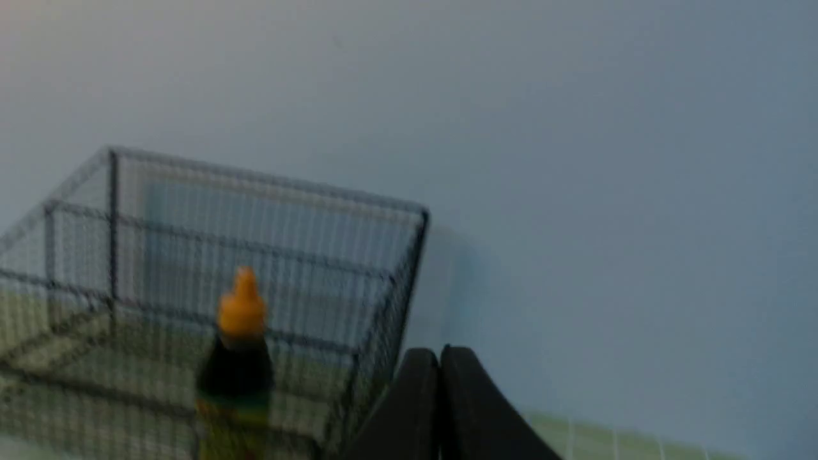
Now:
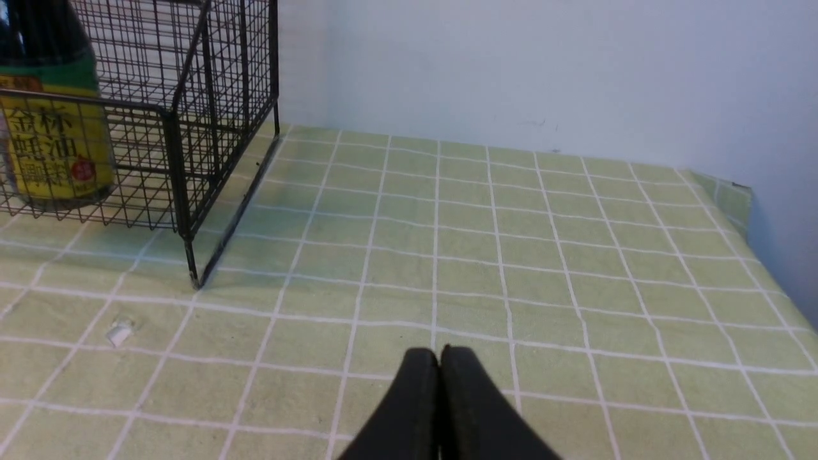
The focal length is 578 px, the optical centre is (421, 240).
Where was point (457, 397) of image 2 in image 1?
on the gripper
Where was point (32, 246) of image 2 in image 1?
out of view
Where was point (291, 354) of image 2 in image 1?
out of view
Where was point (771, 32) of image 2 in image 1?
out of view
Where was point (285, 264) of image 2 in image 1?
out of view
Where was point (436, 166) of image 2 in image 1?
hidden
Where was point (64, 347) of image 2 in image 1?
out of view
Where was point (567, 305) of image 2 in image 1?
out of view
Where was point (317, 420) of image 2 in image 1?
out of view
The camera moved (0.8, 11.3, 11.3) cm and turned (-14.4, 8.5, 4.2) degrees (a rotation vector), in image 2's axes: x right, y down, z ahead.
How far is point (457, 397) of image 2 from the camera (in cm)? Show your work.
Match in image 1: it moves with the camera, so can't triangulate
Depth ≈ 9.3 cm
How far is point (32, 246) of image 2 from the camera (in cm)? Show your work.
Match in image 1: out of view, so can't triangulate
Depth ≈ 36.6 cm
